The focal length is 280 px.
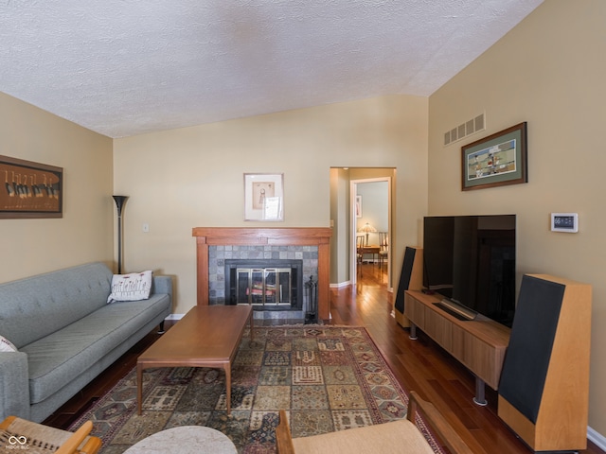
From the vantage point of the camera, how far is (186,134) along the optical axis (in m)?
3.71

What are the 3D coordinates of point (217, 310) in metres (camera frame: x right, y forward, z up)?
(-0.85, 2.81, -0.84)

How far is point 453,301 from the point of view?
2654mm

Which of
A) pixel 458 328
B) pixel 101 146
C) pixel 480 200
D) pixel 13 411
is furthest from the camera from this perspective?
pixel 101 146

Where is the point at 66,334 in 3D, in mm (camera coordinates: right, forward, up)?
(-1859, 2215, -846)

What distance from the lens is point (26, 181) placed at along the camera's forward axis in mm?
2400

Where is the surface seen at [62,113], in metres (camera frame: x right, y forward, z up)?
(-2.33, 2.72, 1.10)

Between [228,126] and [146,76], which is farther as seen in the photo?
[228,126]

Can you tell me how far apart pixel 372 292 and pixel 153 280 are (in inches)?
136

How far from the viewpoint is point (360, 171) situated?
550 cm

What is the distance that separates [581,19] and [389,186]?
3.46 m

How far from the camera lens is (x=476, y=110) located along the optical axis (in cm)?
271

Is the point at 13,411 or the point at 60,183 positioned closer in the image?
the point at 13,411

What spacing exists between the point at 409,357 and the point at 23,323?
3180 mm

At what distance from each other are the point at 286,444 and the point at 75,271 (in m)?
2.83

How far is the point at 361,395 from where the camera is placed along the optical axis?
6.90 feet

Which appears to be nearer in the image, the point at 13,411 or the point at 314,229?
the point at 13,411

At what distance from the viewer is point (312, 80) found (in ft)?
9.57

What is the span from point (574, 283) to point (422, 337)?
1820mm

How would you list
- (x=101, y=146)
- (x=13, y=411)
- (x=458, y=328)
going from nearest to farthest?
(x=13, y=411) < (x=458, y=328) < (x=101, y=146)

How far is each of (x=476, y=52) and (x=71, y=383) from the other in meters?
4.22

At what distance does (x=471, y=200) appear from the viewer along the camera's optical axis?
285 centimetres

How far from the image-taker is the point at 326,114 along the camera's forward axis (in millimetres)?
3730
